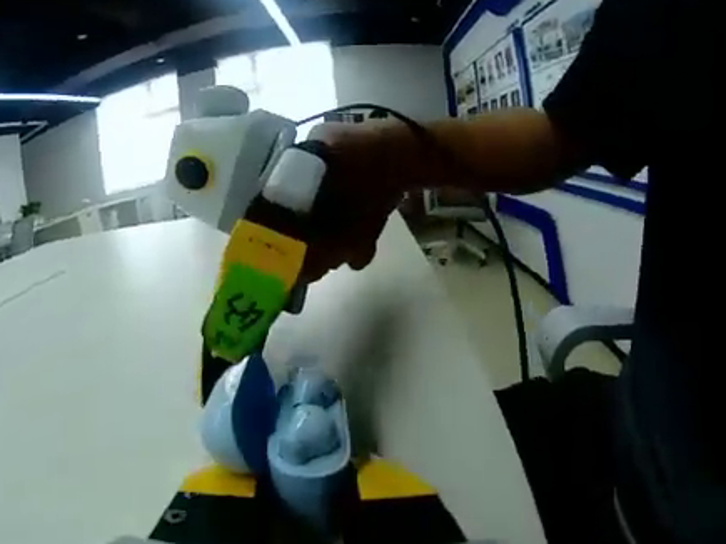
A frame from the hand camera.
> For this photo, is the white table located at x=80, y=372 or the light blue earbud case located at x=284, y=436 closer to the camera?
light blue earbud case
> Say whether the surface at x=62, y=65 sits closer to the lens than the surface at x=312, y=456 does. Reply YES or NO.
NO.
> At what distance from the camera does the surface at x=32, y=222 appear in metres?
1.90
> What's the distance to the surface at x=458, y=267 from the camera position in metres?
2.80
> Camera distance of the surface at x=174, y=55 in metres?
3.71
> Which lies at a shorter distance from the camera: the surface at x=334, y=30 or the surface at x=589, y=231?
surface at x=589, y=231
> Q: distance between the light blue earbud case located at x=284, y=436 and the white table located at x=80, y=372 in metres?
0.19
